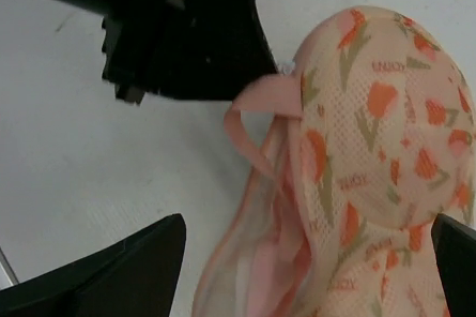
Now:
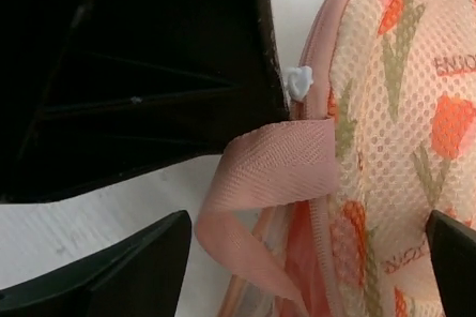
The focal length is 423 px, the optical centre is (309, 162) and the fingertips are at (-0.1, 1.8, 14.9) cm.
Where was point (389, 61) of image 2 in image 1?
[343, 61]
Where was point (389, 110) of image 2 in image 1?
[341, 86]
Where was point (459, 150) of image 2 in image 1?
[384, 113]
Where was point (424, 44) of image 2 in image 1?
[366, 54]
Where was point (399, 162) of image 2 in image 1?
[346, 116]
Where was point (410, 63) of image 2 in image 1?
[356, 63]
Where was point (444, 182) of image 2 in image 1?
[376, 133]
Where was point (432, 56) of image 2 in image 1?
[371, 61]
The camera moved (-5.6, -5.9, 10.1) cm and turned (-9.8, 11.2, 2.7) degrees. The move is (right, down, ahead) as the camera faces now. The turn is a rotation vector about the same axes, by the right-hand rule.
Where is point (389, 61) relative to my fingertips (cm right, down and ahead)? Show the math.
Same point in image 1: (343, 61)
Lens distortion: small
With the camera's turn undone = (343, 61) rotated by (9.8, -11.2, -2.7) degrees = (252, -20)
Disparity in x = 252 − 389 = -137 px
Pixels from centre = 252 − 309 = -57 px
Depth = (focal length × move right − pixels from centre × move ahead) / disparity = (423 × (-5.6) − (-57) × 10.1) / (-137) = (-2368.8 − (-575.7)) / (-137) = -1793.1 / (-137) = 13.1 cm
Right of the camera = (x − centre x) × depth / focal length = (389 − 309) × 13.1 / 423 = 2.5 cm
Down from the camera = (y − centre y) × depth / focal length = (61 − 162) × 13.1 / 423 = -3.1 cm
From the fingertips = (right, down, depth) − fingertips = (2.5, -3.1, 13.1) − (-0.1, 1.8, 14.9) = (2.6, -4.9, -1.8) cm
Would closing now pinch that exact spot? no
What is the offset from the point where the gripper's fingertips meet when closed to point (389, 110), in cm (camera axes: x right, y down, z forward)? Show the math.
Same point in image 1: (341, 86)
Lens distortion: small
With the camera's turn undone = (341, 86) rotated by (9.8, -11.2, -2.7) degrees = (252, 8)
Disparity in x = 252 − 389 = -137 px
Pixels from centre = 252 − 309 = -57 px
Depth = (focal length × move right − pixels from centre × move ahead) / disparity = (423 × (-5.6) − (-57) × 10.1) / (-137) = (-2368.8 − (-575.7)) / (-137) = -1793.1 / (-137) = 13.1 cm
Right of the camera = (x − centre x) × depth / focal length = (389 − 309) × 13.1 / 423 = 2.5 cm
Down from the camera = (y − centre y) × depth / focal length = (110 − 162) × 13.1 / 423 = -1.6 cm
From the fingertips = (right, down, depth) − fingertips = (2.5, -1.6, 13.1) − (-0.1, 1.8, 14.9) = (2.6, -3.4, -1.8) cm
Would closing now pinch that exact spot? no
